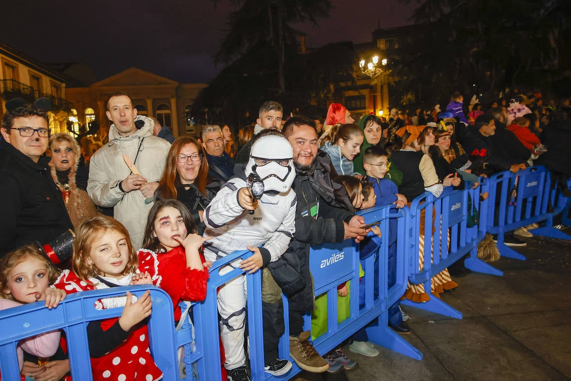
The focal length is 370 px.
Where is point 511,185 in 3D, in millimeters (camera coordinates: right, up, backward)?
(3748, 83, -6325)

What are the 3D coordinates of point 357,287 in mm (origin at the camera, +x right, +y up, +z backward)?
(620, -843, -3249)

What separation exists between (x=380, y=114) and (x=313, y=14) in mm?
19994

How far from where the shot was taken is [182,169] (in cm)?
321

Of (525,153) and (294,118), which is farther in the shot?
(525,153)

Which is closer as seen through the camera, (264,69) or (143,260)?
(143,260)

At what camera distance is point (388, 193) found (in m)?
4.00

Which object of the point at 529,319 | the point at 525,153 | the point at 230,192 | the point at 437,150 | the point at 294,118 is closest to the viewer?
the point at 230,192

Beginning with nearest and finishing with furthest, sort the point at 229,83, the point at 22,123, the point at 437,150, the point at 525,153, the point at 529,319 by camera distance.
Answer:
the point at 22,123 < the point at 529,319 < the point at 437,150 < the point at 525,153 < the point at 229,83

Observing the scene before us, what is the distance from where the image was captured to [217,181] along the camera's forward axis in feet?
10.9

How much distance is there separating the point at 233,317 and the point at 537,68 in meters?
22.6

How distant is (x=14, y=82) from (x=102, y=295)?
33555 mm

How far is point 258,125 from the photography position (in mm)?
4366

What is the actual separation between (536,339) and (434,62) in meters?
17.0

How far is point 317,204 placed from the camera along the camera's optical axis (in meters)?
2.90

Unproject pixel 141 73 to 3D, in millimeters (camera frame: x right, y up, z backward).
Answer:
(-19517, 15853, -49987)

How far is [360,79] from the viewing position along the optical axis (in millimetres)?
17594

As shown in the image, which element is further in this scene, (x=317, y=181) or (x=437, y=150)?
(x=437, y=150)

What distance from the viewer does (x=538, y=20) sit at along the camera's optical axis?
18750mm

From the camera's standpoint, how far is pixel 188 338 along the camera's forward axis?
1904 mm

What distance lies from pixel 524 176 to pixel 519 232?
4.71ft

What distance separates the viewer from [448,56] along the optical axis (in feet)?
59.7

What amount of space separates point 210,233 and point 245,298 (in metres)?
0.49
